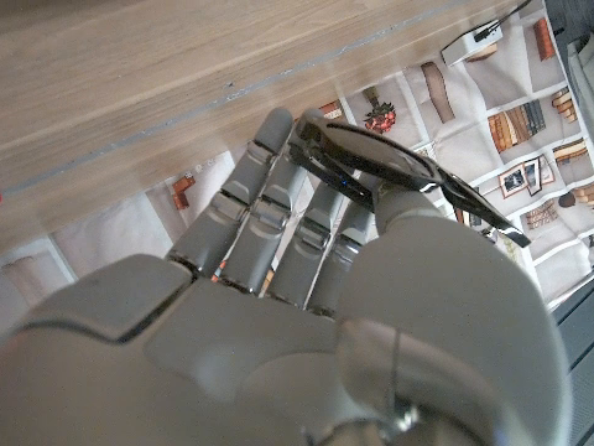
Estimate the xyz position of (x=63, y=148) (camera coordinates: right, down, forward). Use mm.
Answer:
(-225, -66, 271)

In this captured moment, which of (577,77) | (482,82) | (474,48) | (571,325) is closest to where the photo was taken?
(474,48)

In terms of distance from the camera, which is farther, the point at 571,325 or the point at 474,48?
the point at 571,325

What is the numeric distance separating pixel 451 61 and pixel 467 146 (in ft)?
0.716

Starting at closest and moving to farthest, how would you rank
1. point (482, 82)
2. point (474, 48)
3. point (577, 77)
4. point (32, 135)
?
point (32, 135) < point (474, 48) < point (482, 82) < point (577, 77)

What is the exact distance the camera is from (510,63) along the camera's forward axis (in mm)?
837

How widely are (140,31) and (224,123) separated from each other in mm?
251

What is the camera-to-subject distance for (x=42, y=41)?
0.521 feet

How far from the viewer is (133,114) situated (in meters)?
0.277

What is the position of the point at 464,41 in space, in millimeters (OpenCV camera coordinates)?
(430, -428, 716)

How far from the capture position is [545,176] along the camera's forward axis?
850 mm

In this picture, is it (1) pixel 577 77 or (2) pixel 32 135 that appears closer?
(2) pixel 32 135

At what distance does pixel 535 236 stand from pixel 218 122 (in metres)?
0.976

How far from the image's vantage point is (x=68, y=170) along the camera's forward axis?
1.045 ft

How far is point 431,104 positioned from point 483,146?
0.201m

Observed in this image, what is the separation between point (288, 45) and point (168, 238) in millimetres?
434

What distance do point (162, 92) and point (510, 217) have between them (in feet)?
3.132

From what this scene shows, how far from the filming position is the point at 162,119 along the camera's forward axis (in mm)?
319

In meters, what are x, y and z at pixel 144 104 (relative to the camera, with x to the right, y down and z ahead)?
(-0.147, -0.105, 0.270)

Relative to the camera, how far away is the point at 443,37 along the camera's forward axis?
656 millimetres

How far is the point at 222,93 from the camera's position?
0.336m

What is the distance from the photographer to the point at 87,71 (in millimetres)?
195
